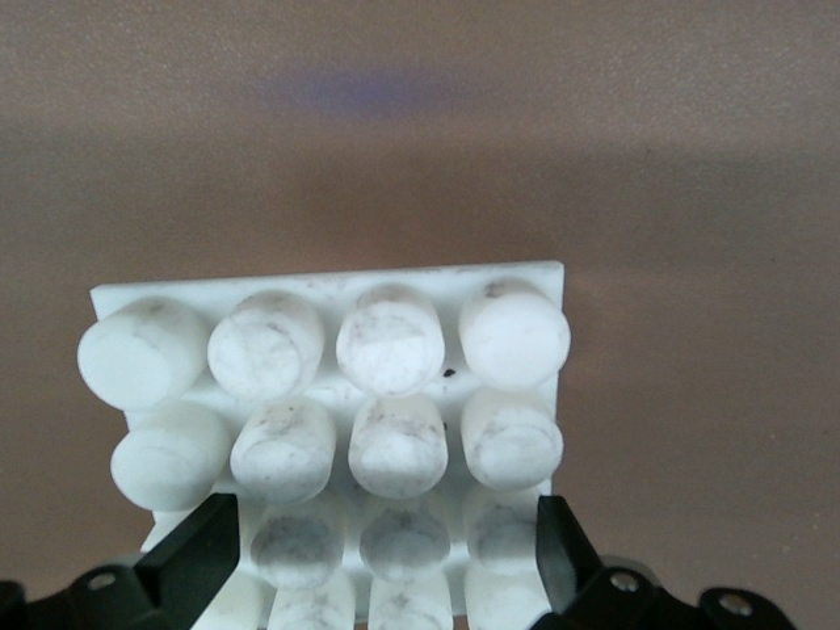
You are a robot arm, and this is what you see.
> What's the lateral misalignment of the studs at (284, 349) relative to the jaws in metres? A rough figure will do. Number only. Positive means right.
-0.02
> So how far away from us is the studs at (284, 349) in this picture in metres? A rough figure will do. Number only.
0.12
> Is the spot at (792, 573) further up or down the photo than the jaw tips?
down
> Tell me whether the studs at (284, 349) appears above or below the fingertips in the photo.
above
